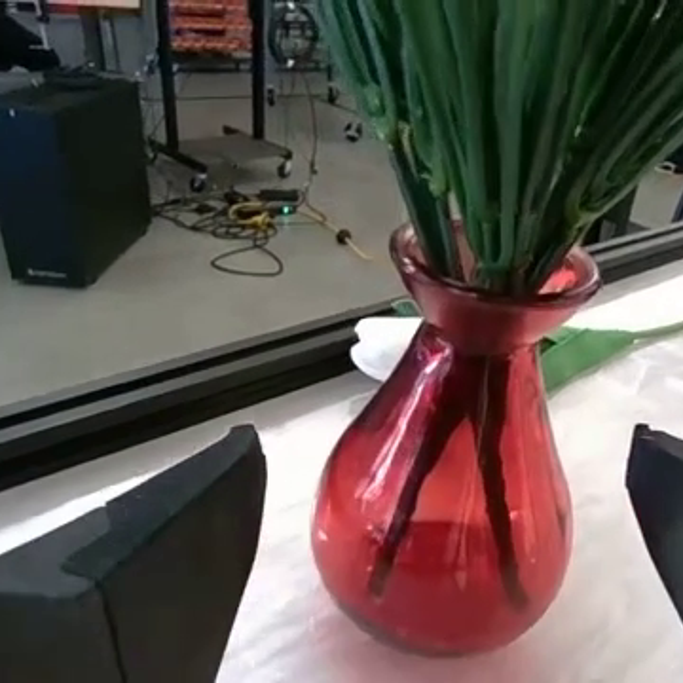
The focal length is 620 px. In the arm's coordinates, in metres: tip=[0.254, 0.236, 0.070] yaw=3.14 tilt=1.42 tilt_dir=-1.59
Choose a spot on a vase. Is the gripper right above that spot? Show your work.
Vase: pixel (443, 505)
Where the gripper would land: below the image
Offset right in the image: about 0.002 m
Offset up in the image: about 0.014 m
Image right, in the arm's axes = (cos(yaw), sin(yaw)) = (cos(3.14), sin(3.14)) = (-1.000, 0.002)
Image up, in the arm's axes = (-sin(yaw), cos(yaw)) = (-0.002, -1.000)
Move = offset right * image right + offset up * image up = 0.002 * (-1.000, 0.002) + 0.014 * (-0.002, -1.000) = (-0.002, -0.014) m
New position = tip + move = (0.254, 0.236) + (-0.002, -0.014) = (0.252, 0.222) m
Distance to move = sqrt((-0.002)^2 + (-0.014)^2) = 0.014 m
Lined up (within 0.02 m)? 0.014 < 0.02, so yes
